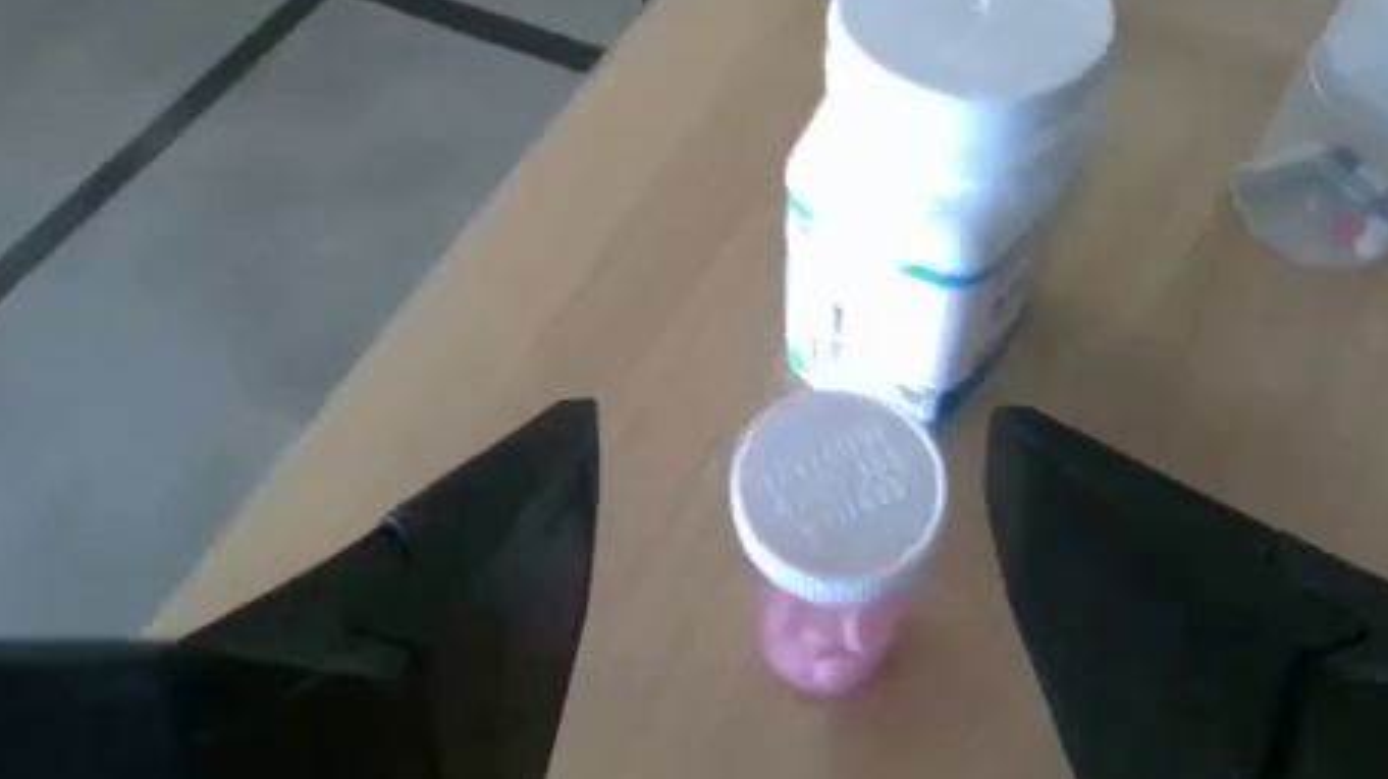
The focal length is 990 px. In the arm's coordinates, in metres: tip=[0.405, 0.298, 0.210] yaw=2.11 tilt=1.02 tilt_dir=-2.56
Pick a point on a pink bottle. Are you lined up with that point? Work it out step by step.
Pink bottle: at (826, 548)
Where the gripper would land if lowered straight down: (815, 502)
Gap right in the picture ~ 0.001 m
Gap up in the picture ~ -0.006 m
Picture right, in the arm's axes = (cos(yaw), sin(yaw)) = (cos(2.11), sin(2.11)) = (-0.513, 0.858)
Picture up, in the arm's axes = (-sin(yaw), cos(yaw)) = (-0.858, -0.513)
Move = gap right * picture right + gap up * picture up = 0.001 * (-0.513, 0.858) + (-0.006) * (-0.858, -0.513) = (0.005, 0.004) m
New position = tip + move = (0.405, 0.298) + (0.005, 0.004) = (0.410, 0.302) m
Length of the move = sqrt(0.005**2 + 0.004**2) = 0.006 m
Lined up (within 0.02 m)? 0.006 < 0.02, so yes
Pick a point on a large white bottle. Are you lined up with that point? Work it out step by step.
Large white bottle: at (940, 181)
Where the gripper would land if lowered straight down: (815, 502)
Gap right in the picture ~ 0.019 m
Gap up in the picture ~ 0.042 m
Picture right, in the arm's axes = (cos(yaw), sin(yaw)) = (cos(2.11), sin(2.11)) = (-0.513, 0.858)
Picture up, in the arm's axes = (-sin(yaw), cos(yaw)) = (-0.858, -0.513)
Move = gap right * picture right + gap up * picture up = 0.019 * (-0.513, 0.858) + 0.042 * (-0.858, -0.513) = (-0.046, -0.005) m
New position = tip + move = (0.405, 0.298) + (-0.046, -0.005) = (0.359, 0.293) m
Length of the move = sqrt((-0.046)**2 + (-0.005)**2) = 0.046 m
Lined up (within 0.02 m)? 0.046 >= 0.02, so no
